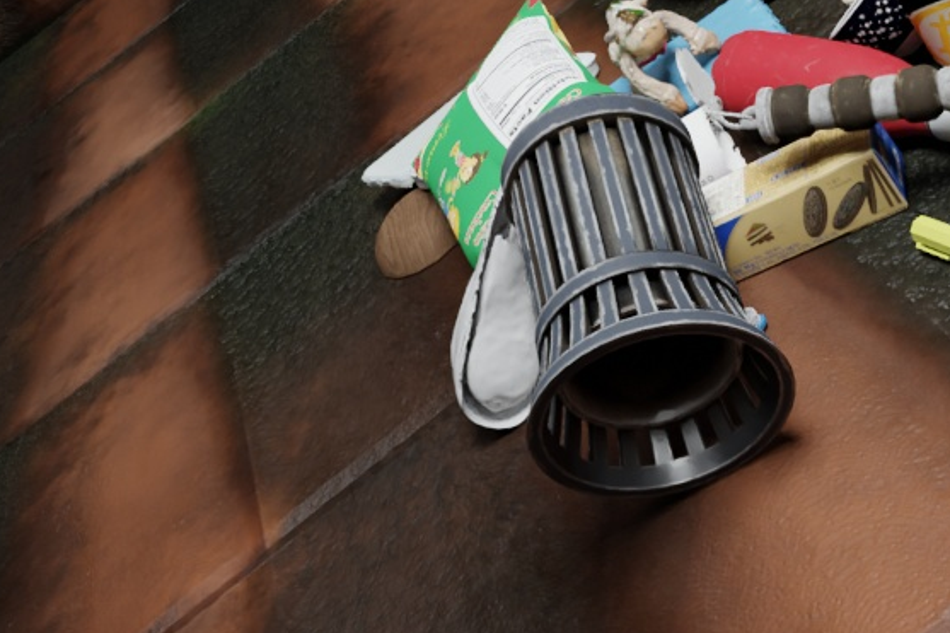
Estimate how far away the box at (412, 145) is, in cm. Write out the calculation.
Edge pixels: (367, 185), (586, 51)
True span ≈ 25.0 cm
Apparent span = √((586 − 367)² + (185 − 51)²) = 257 px
Focal length ≈ 1570 px
Depth = focal length × true span ÷ apparent span = 1570 × 25.0 ÷ 257 = 152.7 cm
